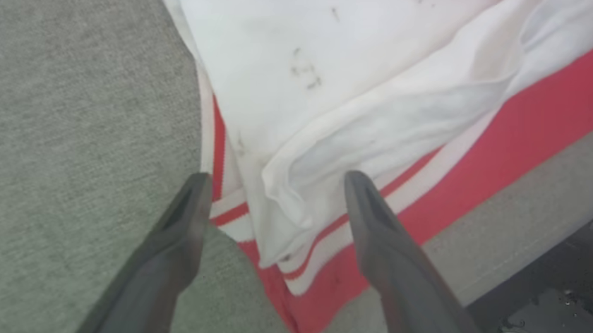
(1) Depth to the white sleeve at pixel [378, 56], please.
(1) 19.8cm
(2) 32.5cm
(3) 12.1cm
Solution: 3
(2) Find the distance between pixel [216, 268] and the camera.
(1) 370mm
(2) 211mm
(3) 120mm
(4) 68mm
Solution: 3
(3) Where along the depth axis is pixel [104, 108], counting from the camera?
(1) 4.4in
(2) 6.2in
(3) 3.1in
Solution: 1
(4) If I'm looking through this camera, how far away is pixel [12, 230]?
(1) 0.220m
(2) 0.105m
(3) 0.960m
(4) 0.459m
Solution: 2
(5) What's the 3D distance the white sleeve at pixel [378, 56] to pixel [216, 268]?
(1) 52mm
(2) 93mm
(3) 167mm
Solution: 2
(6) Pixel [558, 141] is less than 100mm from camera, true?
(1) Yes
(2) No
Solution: 2
